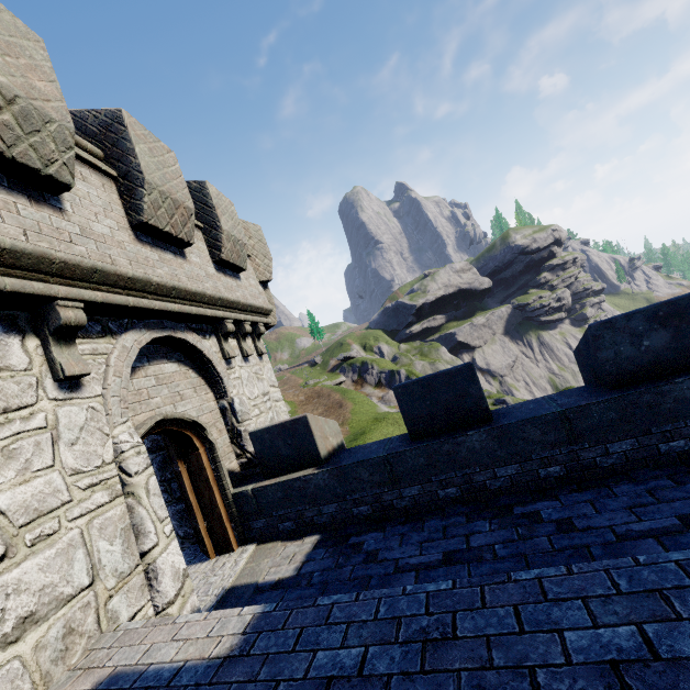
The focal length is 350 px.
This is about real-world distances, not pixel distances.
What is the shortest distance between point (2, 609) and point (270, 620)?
2168mm

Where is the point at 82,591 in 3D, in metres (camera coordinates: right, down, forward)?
(-2.57, 2.42, 3.43)

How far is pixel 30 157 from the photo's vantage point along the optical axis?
12.0ft

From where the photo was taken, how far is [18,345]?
3.66m

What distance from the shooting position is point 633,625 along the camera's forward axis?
1787 mm

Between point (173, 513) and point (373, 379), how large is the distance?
2003 inches

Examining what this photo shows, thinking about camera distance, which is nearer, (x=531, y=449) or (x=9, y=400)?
(x=9, y=400)

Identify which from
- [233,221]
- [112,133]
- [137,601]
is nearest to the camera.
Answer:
[137,601]

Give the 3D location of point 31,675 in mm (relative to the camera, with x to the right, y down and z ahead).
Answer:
(-2551, 2686, 2842)

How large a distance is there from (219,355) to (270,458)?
258 cm

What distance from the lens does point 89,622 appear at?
11.1 ft

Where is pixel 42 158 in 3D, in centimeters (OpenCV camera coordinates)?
(-325, -200, 377)

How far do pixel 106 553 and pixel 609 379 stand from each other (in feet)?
22.0

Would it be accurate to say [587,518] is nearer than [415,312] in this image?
Yes

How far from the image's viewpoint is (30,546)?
3.14 metres

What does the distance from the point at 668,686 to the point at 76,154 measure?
281 inches

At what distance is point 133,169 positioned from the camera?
17.6 ft

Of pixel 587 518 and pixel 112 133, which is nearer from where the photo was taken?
pixel 587 518

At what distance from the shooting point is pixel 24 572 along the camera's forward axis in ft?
9.97

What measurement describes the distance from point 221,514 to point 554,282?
8733 cm

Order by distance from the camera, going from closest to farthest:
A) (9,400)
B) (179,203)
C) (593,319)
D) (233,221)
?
(9,400) → (179,203) → (233,221) → (593,319)

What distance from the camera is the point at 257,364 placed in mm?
9647

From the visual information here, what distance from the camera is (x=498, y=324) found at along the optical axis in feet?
247
